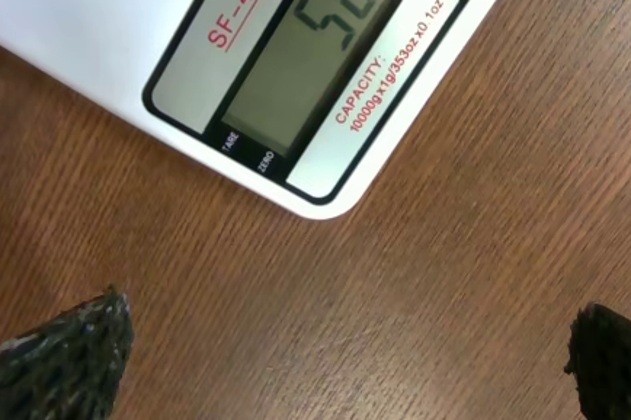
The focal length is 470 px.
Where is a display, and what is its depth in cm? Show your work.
Position in the image: (335, 12)
Opposite edges: (275, 29), (343, 72)
Size in pixels = sqrt((343 - 275)**2 + (72 - 29)**2) = 80 px
True size ~ 2.0 cm
Depth = focal length * true size / size in pixels = 470 * 2.0 / 80 = 11.8 cm
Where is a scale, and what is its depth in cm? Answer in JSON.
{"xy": [260, 21], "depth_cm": 11.5}
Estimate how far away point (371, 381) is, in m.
0.162
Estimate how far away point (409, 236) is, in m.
0.151
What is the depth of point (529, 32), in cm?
13.7
